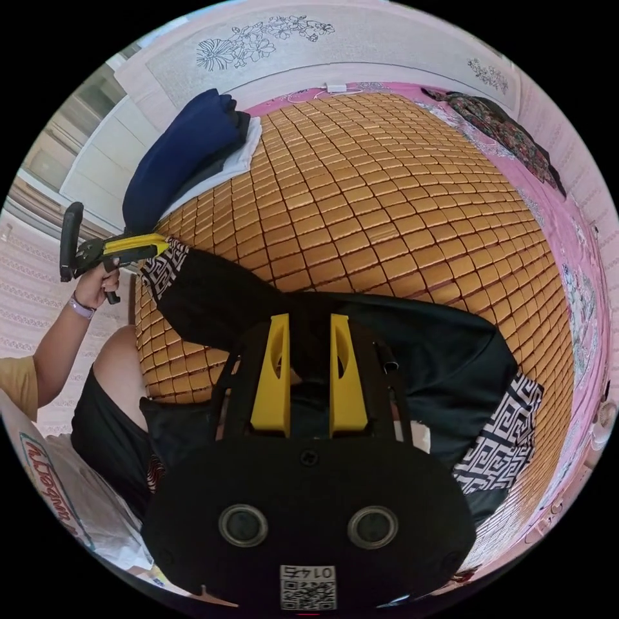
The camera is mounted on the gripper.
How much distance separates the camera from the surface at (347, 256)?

190 mm

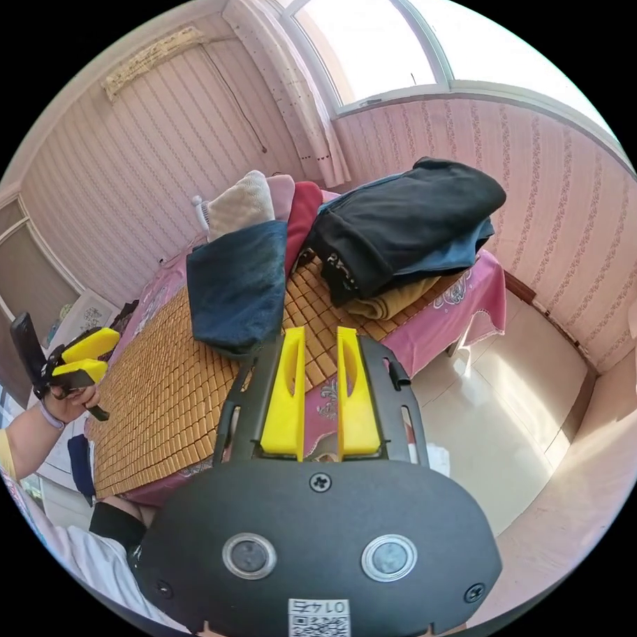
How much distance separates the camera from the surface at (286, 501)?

37 mm

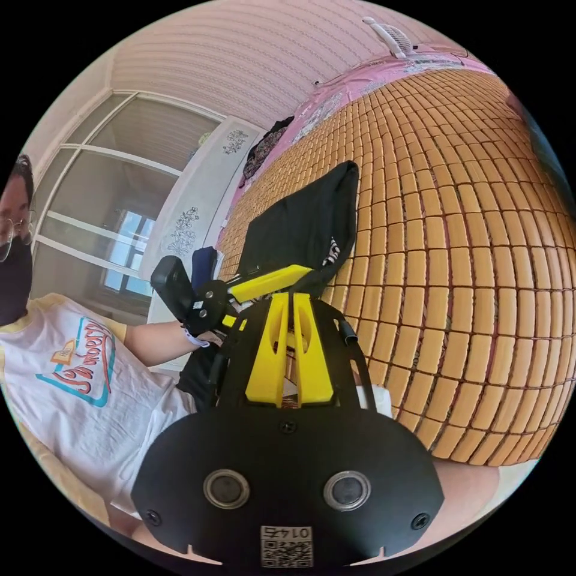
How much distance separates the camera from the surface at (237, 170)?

1208 mm

